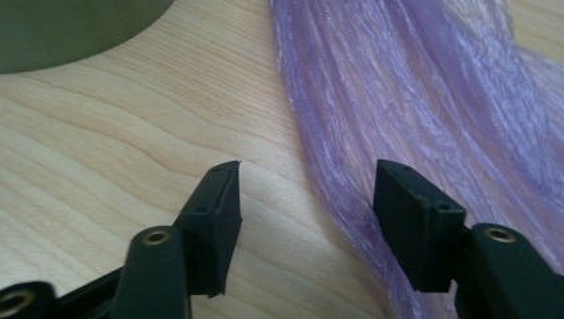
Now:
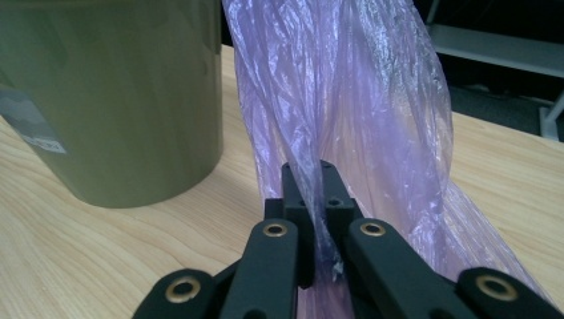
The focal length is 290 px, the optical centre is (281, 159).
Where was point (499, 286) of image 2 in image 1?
on the gripper
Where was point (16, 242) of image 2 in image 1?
out of view
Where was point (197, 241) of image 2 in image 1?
[183, 121]
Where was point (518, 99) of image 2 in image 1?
out of view
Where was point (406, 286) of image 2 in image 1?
on the gripper
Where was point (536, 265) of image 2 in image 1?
out of view
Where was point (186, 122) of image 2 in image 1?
out of view
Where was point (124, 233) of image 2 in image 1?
[34, 112]
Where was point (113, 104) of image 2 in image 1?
out of view
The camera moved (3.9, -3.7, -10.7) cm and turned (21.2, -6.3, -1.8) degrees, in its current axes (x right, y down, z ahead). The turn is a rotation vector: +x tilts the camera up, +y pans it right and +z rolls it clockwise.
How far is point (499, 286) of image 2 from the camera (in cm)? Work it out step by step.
Match in image 1: it moves with the camera, so can't triangulate
Estimated depth: about 5.2 cm
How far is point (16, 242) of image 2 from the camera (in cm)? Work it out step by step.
Match in image 1: out of view, so can't triangulate
Estimated depth: about 22.9 cm
